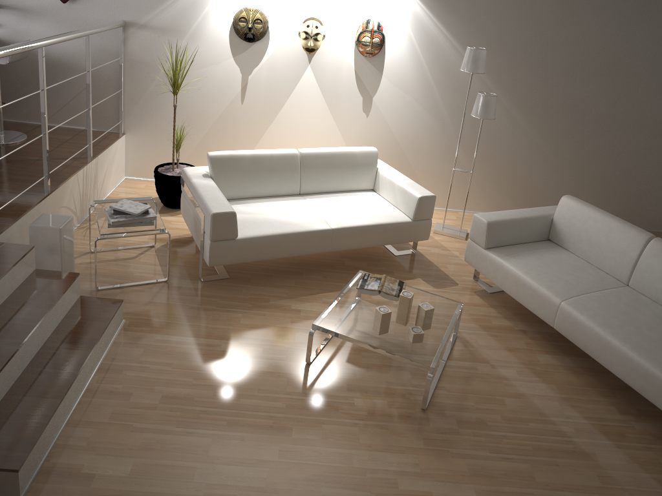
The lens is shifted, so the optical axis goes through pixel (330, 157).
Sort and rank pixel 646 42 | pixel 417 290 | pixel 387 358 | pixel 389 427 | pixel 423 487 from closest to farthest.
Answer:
pixel 423 487, pixel 389 427, pixel 387 358, pixel 417 290, pixel 646 42

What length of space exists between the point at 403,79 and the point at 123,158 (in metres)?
2.76

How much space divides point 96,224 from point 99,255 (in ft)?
1.72

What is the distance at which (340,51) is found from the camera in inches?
204

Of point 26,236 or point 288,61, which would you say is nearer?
point 26,236

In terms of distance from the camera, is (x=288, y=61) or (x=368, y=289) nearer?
(x=368, y=289)

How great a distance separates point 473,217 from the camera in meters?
4.10

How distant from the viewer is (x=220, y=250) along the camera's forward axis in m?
3.70

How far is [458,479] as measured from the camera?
2555 mm

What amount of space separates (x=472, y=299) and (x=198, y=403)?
2108mm

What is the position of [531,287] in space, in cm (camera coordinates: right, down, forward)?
(128, 83, 363)

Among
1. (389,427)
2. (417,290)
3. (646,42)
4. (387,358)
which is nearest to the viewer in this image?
(389,427)

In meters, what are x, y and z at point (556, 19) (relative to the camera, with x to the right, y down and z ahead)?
(2.03, -1.24, 5.11)

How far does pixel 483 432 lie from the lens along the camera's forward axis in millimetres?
2848

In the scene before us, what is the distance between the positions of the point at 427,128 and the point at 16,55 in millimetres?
3601

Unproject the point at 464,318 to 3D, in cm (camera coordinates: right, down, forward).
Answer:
(90, 109, 383)

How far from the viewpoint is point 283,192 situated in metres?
4.47

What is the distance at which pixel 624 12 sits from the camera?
5095 millimetres

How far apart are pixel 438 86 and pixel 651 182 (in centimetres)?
238

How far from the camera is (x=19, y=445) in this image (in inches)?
89.9

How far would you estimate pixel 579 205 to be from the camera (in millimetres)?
4097

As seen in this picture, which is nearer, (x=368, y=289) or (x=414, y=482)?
(x=414, y=482)

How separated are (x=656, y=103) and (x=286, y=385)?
14.5ft
